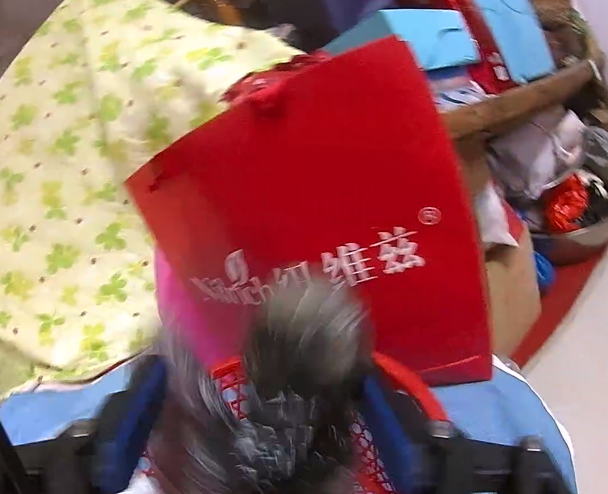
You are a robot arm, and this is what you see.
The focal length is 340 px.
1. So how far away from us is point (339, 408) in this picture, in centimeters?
Maybe 10.4 cm.
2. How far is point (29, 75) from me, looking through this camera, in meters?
Looks like 0.802 m.
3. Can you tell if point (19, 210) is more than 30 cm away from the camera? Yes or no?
yes
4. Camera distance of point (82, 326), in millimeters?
About 828 mm.
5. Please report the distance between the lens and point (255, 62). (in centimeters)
Close to 58.3 cm.
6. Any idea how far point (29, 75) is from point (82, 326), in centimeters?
About 92.8 cm, straight-line.
